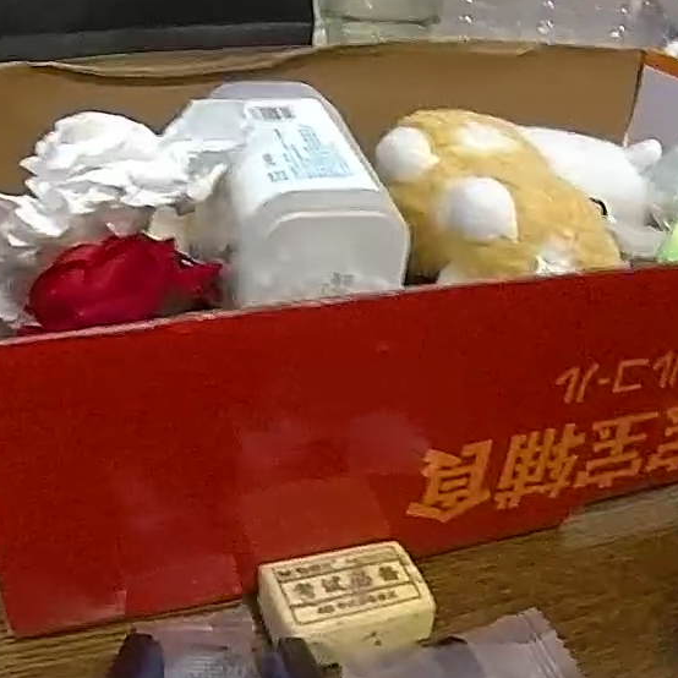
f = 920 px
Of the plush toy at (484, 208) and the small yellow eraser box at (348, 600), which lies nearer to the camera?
The closer one is the small yellow eraser box.

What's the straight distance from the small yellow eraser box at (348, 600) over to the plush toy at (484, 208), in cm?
~13.4 cm

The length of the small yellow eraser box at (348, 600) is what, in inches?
Best guess, 1.3 in.

